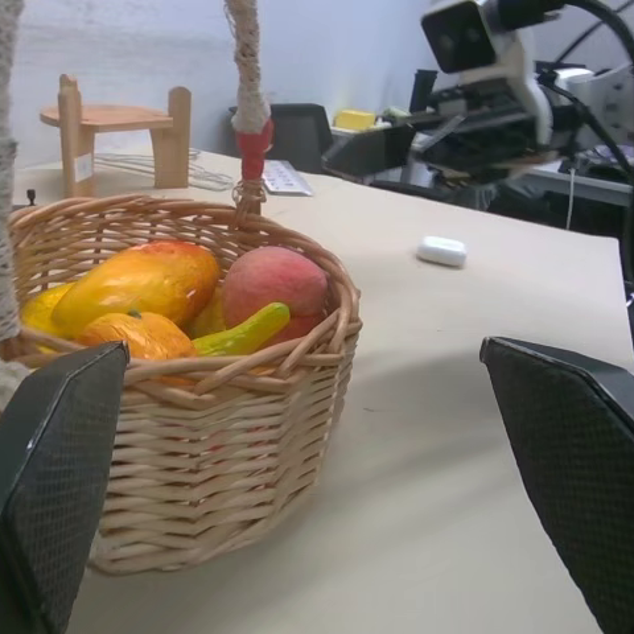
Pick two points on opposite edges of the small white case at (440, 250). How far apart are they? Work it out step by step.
Actual size ≈ 5.0 cm
Endpoints: (419, 246), (466, 256)
Size in pixels = √((466 - 419)² + (256 - 246)²) = 48 px
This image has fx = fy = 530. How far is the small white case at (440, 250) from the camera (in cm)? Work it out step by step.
Depth = focal length · actual size / size in pixels = 530 · 5.0 / 48 = 55.2 cm
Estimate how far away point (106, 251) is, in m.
0.346
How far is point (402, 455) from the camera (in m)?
0.302
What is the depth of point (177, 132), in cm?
71.1
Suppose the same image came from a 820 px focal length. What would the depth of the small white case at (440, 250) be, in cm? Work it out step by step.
Depth = focal length · actual size / size in pixels = 820 · 5.0 / 48 = 85.4 cm
